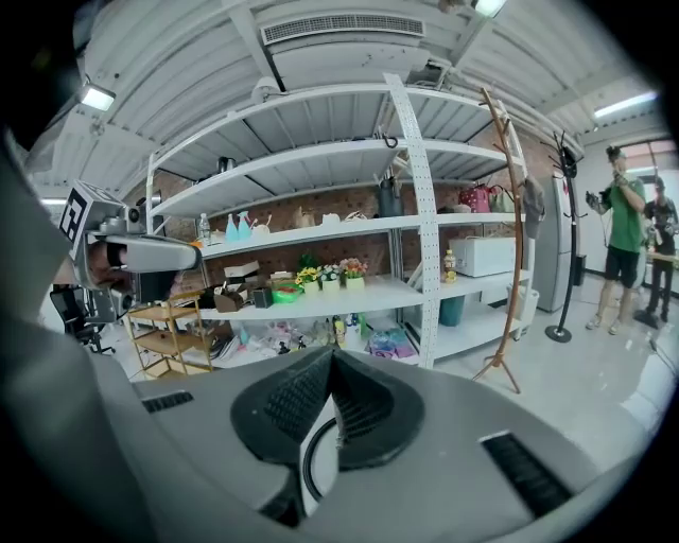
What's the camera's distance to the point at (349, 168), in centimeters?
95.2

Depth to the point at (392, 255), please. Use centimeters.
137.2

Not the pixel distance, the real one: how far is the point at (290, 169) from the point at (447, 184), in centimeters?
142.1

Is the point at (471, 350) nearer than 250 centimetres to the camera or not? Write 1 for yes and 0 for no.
1

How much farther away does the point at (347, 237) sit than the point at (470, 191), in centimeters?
54.5

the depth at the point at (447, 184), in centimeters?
126.2

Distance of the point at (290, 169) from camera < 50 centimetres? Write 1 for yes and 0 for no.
0

